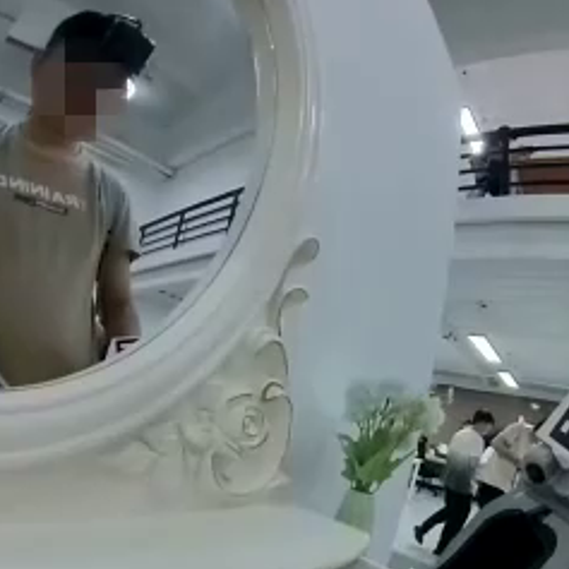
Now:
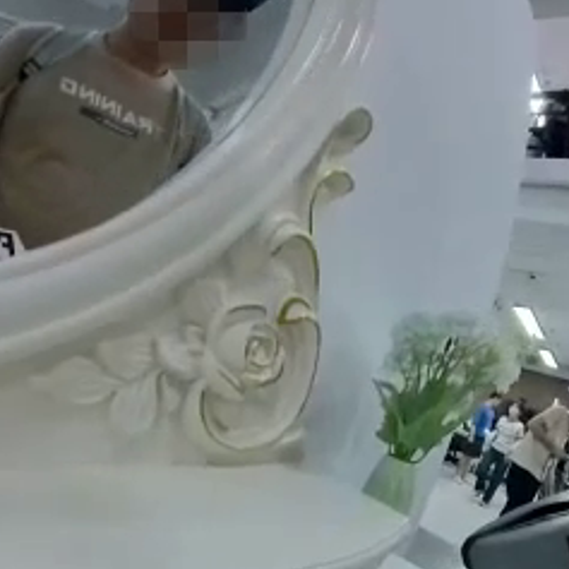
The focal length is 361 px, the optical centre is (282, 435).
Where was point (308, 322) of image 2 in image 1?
[282, 398]
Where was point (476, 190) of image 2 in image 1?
[410, 262]
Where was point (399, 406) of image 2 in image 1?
[355, 452]
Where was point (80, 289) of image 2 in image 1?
[136, 397]
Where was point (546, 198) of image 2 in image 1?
[487, 234]
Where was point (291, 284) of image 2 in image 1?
[269, 373]
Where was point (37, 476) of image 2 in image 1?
[106, 524]
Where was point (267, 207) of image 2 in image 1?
[249, 324]
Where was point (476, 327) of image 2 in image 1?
[405, 390]
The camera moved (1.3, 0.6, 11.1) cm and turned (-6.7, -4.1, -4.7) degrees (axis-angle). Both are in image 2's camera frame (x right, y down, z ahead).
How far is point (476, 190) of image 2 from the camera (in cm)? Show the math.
Match in image 1: (410, 262)
Lens distortion: too large to triangulate
Estimated depth ≈ 48.0 cm
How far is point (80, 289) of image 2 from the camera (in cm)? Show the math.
Match in image 1: (136, 397)
Lens distortion: too large to triangulate
Estimated depth ≈ 17.0 cm
